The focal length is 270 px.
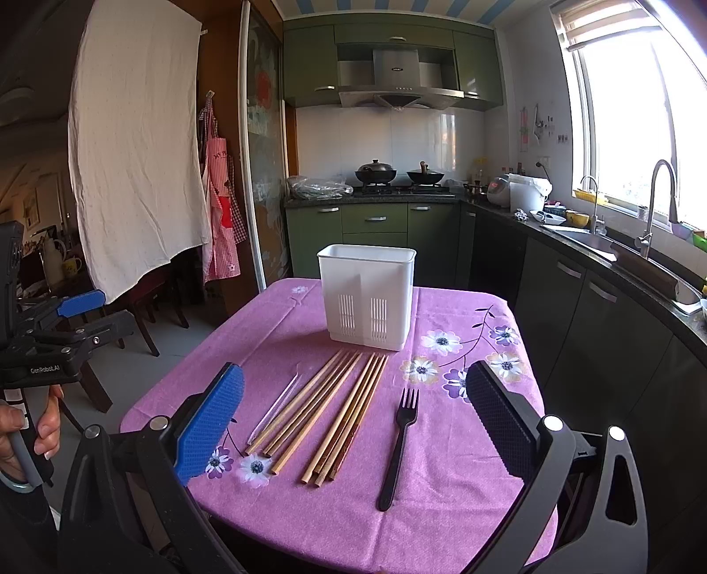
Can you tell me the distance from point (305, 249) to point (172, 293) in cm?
110.5

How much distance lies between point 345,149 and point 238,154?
3.945 feet

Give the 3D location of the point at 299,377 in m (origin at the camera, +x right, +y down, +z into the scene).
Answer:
(-0.078, 0.130, 0.393)

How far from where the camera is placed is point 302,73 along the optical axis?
1.555 m

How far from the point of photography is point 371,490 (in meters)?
0.227

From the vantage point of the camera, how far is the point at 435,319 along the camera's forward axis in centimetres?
52.0

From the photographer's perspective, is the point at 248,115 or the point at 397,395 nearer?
the point at 397,395

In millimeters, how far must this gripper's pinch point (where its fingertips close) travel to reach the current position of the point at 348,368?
290

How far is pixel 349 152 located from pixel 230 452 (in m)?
2.352

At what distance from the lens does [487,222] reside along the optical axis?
55.23 inches

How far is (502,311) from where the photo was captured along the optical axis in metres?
0.527

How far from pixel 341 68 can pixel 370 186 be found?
3.838 ft

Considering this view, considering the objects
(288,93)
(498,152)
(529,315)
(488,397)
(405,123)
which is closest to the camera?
(488,397)

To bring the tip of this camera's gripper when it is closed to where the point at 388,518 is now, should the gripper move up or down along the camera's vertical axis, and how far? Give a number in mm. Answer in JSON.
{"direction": "down", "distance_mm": 184}

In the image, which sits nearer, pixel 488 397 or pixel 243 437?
pixel 488 397

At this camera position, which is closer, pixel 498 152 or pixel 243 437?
pixel 243 437

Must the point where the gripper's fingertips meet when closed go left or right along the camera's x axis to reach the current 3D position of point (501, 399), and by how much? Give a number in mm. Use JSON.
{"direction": "right", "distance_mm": 51}

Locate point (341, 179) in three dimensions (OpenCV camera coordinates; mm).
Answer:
(-87, -978, 2233)

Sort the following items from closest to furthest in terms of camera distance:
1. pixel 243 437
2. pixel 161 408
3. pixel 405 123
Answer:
pixel 243 437, pixel 161 408, pixel 405 123

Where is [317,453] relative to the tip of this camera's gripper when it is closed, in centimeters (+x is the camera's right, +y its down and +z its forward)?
(-3.9, 14.8, 14.0)

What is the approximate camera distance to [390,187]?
2056mm

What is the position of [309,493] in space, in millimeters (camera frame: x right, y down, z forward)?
(-44, 211, 225)

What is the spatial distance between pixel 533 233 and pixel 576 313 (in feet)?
1.326

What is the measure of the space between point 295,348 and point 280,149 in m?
1.830

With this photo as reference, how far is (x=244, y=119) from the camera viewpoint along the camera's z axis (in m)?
1.098

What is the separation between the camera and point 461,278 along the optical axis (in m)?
1.899

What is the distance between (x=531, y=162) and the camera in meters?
1.493
